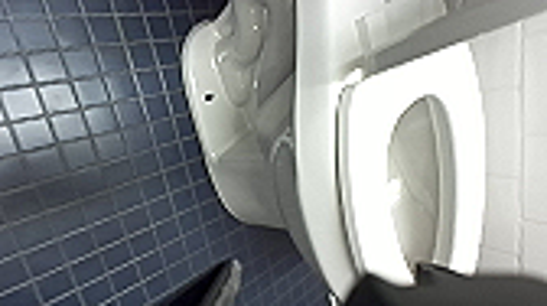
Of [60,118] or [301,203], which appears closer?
[301,203]

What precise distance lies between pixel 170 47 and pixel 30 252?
1.522ft

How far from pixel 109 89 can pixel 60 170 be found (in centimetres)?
17.2

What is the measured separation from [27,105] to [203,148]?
31.5 cm

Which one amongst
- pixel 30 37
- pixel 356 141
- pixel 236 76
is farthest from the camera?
pixel 236 76

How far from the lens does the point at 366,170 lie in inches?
12.77

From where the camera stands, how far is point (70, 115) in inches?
20.46

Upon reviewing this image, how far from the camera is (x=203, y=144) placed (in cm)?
65.3

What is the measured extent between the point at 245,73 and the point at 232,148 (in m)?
0.17

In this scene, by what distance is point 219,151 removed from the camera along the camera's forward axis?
2.170 ft

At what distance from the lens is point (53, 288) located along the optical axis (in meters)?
0.52

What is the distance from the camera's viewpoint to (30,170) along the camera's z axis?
49.2cm

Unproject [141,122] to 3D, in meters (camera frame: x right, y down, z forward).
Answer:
(-0.261, -0.080, 0.595)

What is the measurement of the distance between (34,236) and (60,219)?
0.144ft

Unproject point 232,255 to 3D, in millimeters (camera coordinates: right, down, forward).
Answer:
(-95, 244, 752)

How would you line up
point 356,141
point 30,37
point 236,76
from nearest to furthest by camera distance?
1. point 356,141
2. point 30,37
3. point 236,76

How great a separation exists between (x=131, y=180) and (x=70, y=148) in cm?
12.3

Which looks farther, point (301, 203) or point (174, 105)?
point (174, 105)

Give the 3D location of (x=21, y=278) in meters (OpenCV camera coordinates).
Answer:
(-0.419, 0.198, 0.488)

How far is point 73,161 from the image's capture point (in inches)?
20.82

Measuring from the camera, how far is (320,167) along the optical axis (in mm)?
321

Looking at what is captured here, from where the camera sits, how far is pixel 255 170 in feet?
1.87

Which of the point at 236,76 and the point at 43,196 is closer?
the point at 43,196
